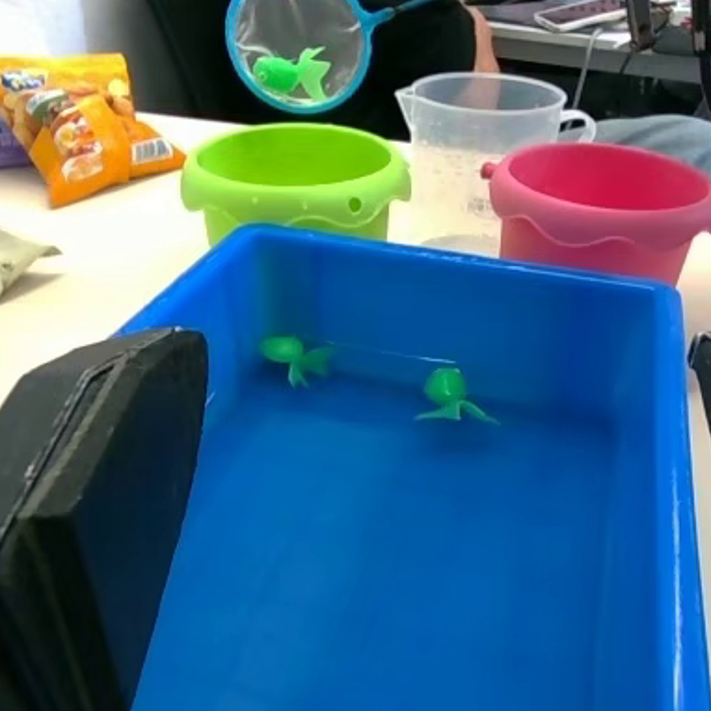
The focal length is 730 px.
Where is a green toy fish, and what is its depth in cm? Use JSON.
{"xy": [445, 391], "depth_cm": 31.8}
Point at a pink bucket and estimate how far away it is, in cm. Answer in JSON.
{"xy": [611, 188], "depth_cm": 40.7}
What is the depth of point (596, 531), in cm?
25.9
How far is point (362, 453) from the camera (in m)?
0.295
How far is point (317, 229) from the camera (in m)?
0.326
